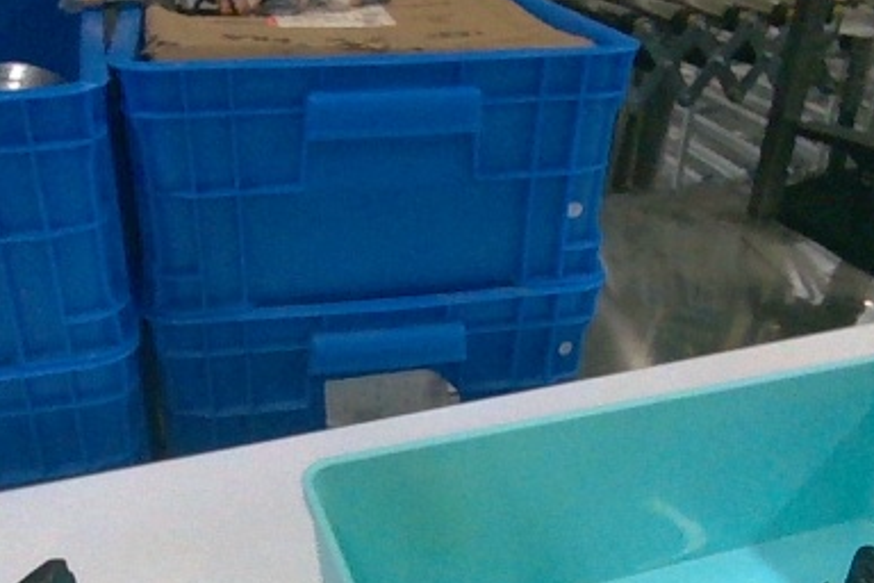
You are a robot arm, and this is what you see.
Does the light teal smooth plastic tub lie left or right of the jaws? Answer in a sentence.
Relative to my fingers, the light teal smooth plastic tub is on my right.

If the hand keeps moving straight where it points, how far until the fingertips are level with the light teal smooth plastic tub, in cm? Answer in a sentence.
The forward offset of the light teal smooth plastic tub from the gripper's fingertips along the gripper's axis is 26.7 cm.

